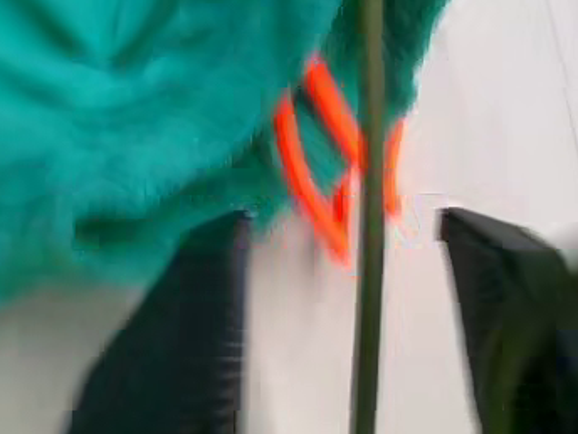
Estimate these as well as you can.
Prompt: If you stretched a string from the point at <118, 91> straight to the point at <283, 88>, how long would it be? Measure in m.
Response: around 0.033 metres

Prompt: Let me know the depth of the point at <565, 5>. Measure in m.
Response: around 0.309 metres

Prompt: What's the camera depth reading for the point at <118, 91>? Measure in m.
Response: around 0.132 metres

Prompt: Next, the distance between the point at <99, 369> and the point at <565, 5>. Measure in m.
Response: around 0.308 metres

